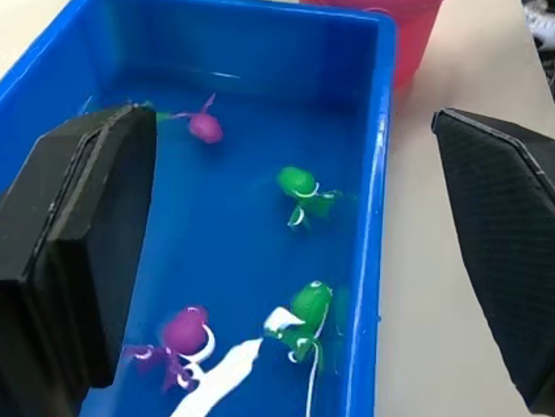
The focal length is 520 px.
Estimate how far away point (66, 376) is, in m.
0.06
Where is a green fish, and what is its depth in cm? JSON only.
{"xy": [296, 182], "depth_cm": 27.8}
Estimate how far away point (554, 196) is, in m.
0.06
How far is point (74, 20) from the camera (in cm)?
31.2
